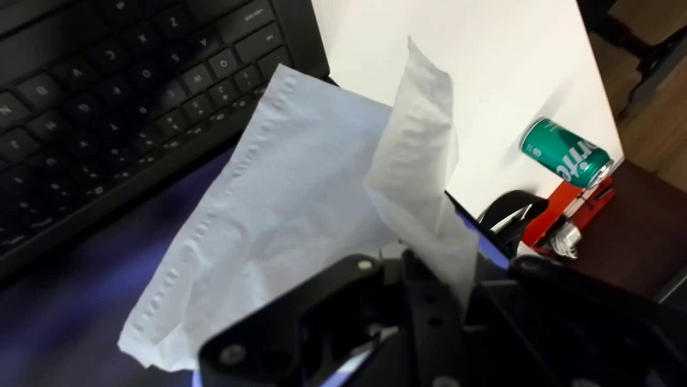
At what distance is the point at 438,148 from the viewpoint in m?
0.15

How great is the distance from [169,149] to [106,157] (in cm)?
3.7

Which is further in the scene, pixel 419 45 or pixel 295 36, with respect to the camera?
pixel 419 45

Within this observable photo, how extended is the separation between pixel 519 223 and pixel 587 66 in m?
0.38

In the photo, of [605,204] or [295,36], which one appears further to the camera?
[605,204]

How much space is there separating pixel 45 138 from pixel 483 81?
1.439ft

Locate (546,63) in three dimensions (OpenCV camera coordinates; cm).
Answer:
(27.6, -18.0, 54.3)

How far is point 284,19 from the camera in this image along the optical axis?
0.26 metres

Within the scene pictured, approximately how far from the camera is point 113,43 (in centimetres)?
21.1

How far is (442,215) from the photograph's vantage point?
0.14m

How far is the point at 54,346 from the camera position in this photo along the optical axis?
237mm

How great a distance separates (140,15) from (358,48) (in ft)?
0.56

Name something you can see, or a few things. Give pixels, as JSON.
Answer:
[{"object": "napkin", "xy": [290, 193]}]

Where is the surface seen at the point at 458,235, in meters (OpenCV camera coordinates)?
(0.038, 0.014, 0.135)

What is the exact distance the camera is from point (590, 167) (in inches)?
22.82

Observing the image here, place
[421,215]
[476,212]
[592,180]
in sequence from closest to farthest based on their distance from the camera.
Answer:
[421,215] < [592,180] < [476,212]

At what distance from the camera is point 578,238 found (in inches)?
45.80

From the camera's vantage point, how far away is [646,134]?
4.811 ft
